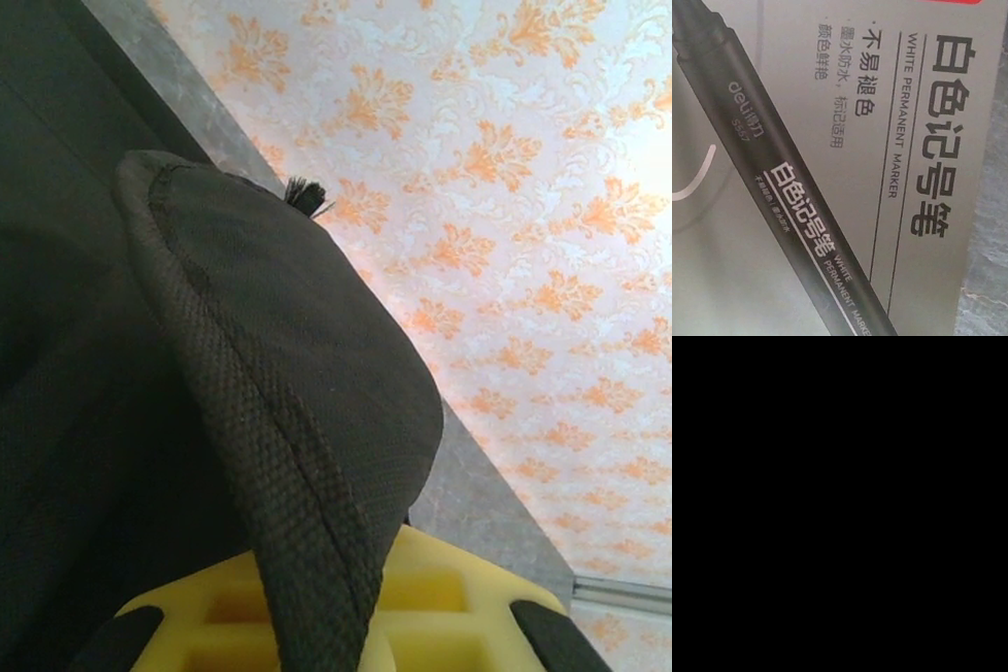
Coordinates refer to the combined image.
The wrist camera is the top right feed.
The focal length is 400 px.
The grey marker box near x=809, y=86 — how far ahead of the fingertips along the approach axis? 0.7 inches.
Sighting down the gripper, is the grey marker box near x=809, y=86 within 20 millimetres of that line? No.
